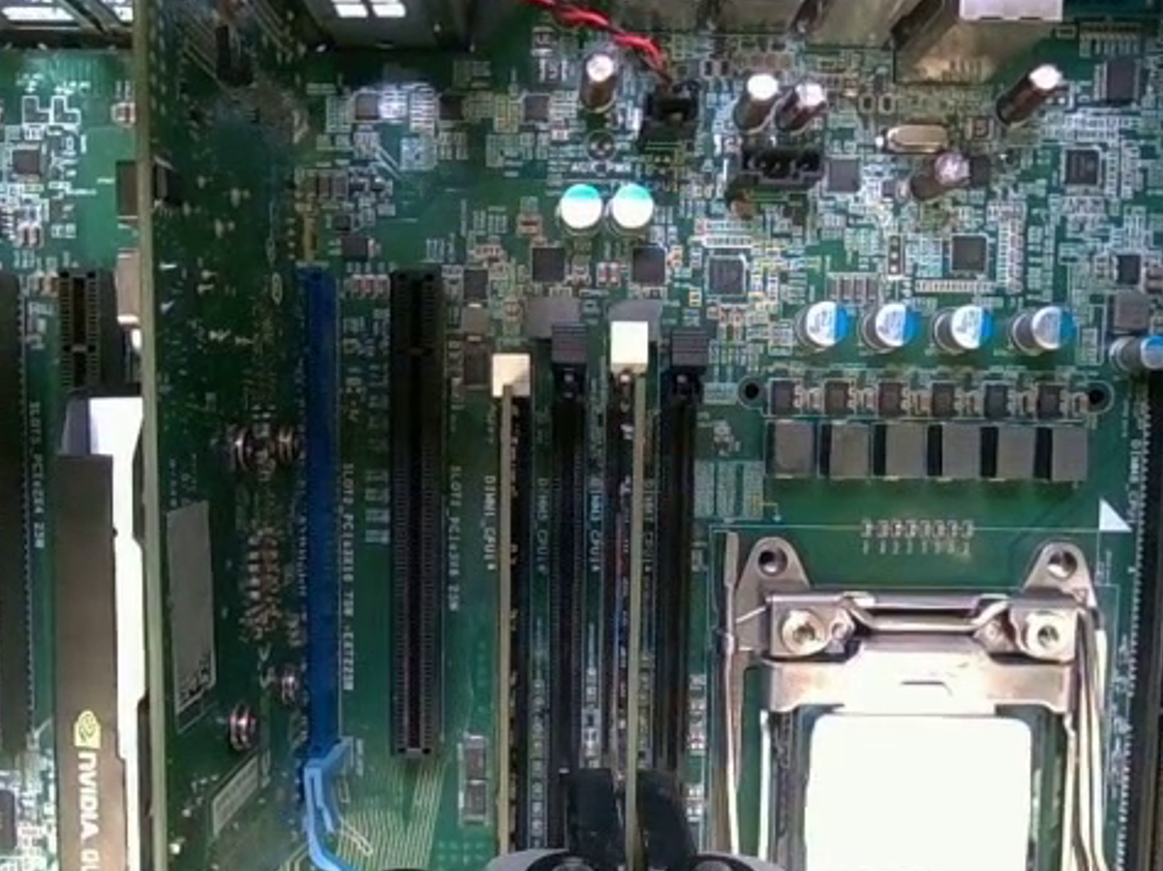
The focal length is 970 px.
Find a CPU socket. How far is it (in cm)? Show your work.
Pixel: (918, 727)
Opposite edges: (725, 740), (1103, 743)
Span in pixels = sqrt((1103 - 725)^2 + (743 - 740)^2) = 378 px
True span ≈ 7.3 cm
Distance from the camera = focal length * true span / span in pixels = 970 * 7.3 / 378 = 18.7 cm
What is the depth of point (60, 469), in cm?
11.7
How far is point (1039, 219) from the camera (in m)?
0.182
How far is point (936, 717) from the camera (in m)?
0.182
